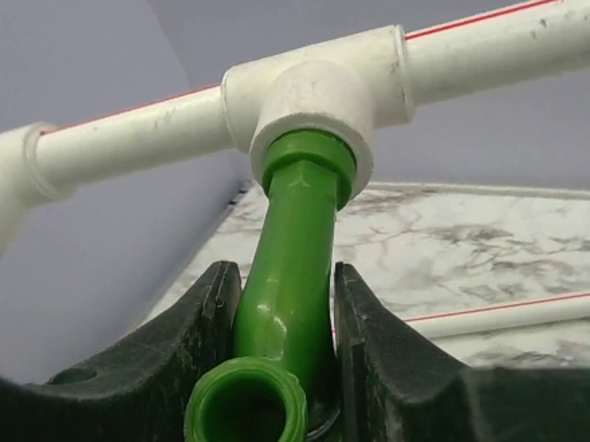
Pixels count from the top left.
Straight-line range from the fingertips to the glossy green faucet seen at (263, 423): 58 millimetres.
